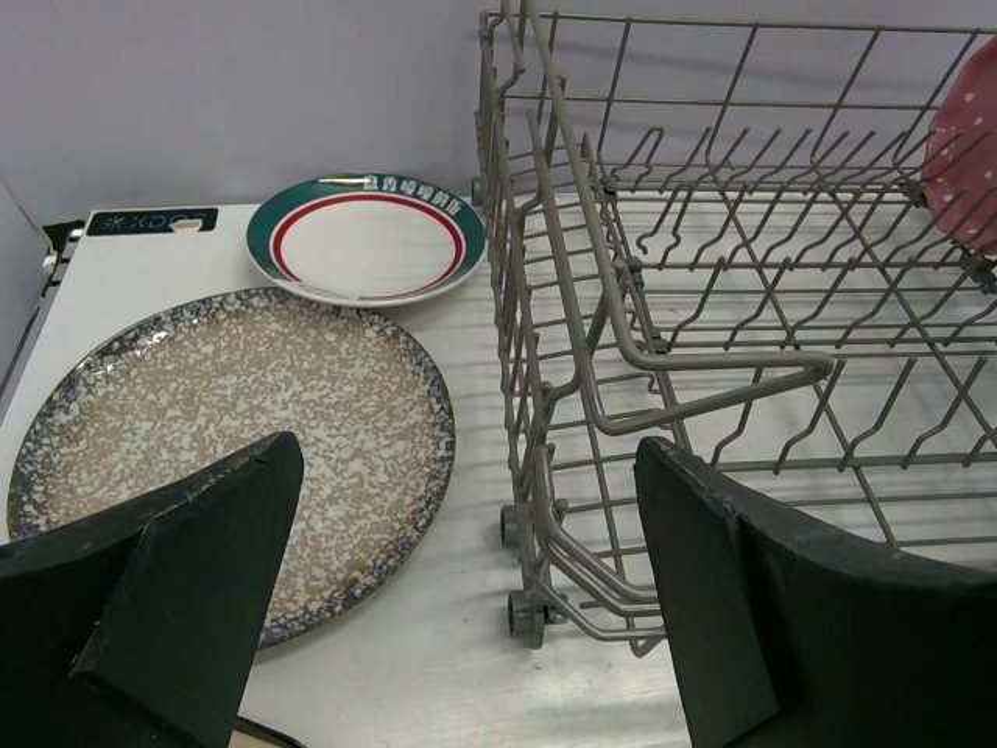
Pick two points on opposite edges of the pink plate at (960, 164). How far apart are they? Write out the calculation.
Actual size: about 14.2 cm
Edge pixels: (959, 72), (959, 242)
Size in the image = 242 - 72 = 170 px
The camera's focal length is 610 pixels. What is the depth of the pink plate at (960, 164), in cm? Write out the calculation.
Distance from the camera = focal length * actual size / size in the image = 610 * 14.2 / 170 = 51.0 cm
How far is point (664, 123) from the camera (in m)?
0.57
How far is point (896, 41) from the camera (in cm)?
52.9
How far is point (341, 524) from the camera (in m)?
0.38
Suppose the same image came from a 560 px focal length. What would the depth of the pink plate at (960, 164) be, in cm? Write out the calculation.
Distance from the camera = focal length * actual size / size in the image = 560 * 14.2 / 170 = 46.8 cm
